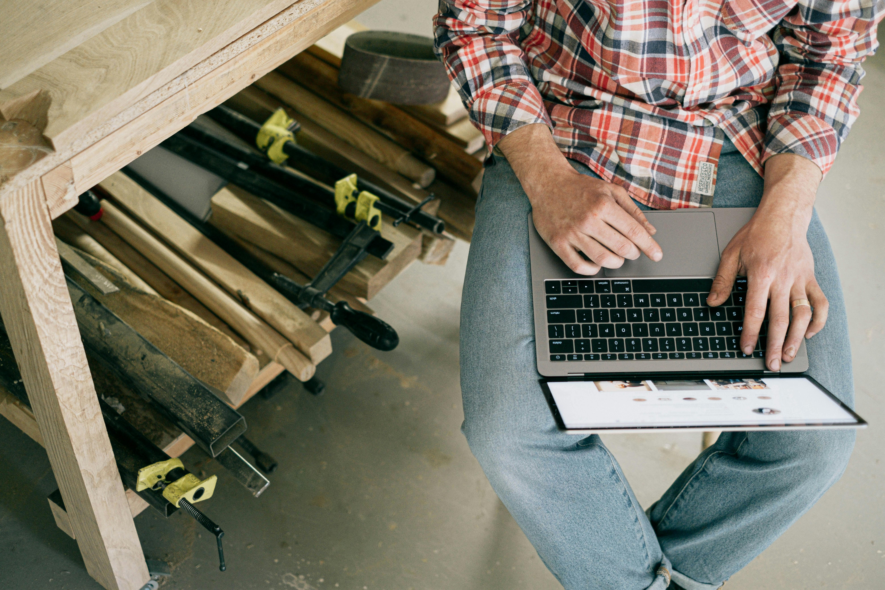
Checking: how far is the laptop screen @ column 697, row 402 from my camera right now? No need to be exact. approx. 35 inches
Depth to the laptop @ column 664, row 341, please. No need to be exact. approx. 37 inches
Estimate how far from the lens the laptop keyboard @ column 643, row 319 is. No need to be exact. approx. 38 inches
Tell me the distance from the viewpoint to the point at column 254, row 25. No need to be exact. approx. 34 inches
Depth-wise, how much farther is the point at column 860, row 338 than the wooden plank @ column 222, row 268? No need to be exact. approx. 12 inches
